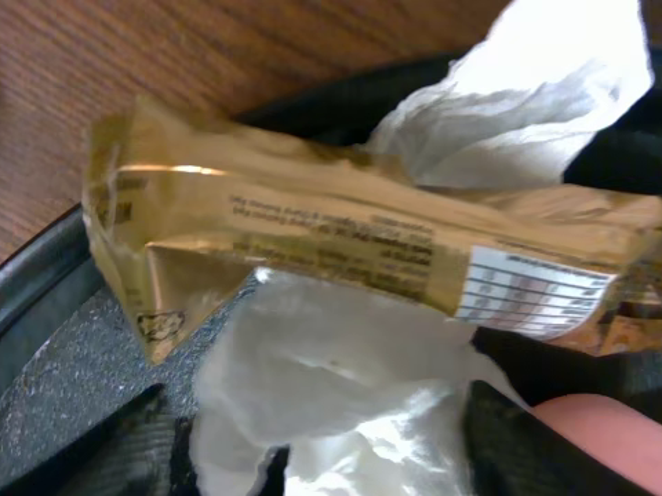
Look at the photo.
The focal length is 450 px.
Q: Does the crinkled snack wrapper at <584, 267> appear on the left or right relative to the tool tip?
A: Right.
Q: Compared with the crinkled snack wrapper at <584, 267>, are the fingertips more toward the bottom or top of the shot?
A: Bottom.
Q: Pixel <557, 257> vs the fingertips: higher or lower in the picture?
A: Higher.
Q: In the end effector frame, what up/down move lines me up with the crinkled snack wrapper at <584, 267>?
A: Up: 4.1 cm.
